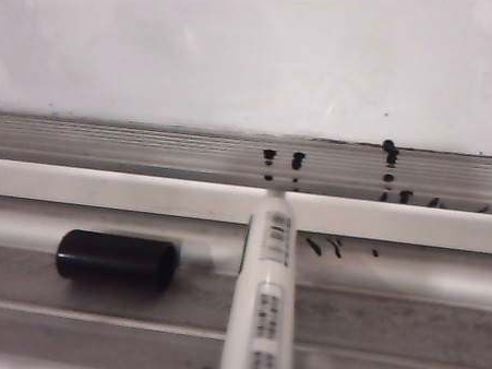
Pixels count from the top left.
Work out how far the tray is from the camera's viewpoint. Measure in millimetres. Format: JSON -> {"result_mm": 145}
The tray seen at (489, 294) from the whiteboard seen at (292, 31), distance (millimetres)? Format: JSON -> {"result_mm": 93}
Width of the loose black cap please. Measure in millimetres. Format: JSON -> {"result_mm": 15}
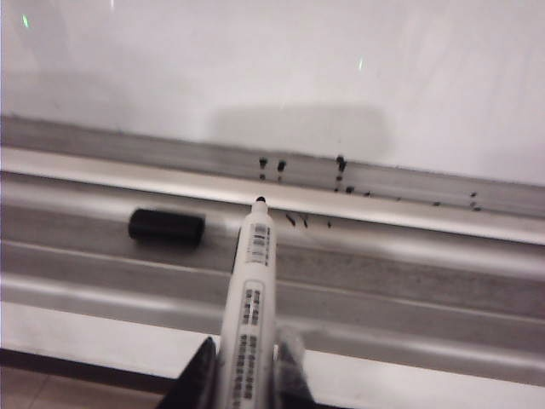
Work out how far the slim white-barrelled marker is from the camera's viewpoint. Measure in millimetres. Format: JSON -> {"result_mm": 104}
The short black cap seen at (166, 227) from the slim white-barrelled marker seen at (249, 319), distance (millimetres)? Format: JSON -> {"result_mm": 91}
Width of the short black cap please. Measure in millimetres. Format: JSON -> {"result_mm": 17}
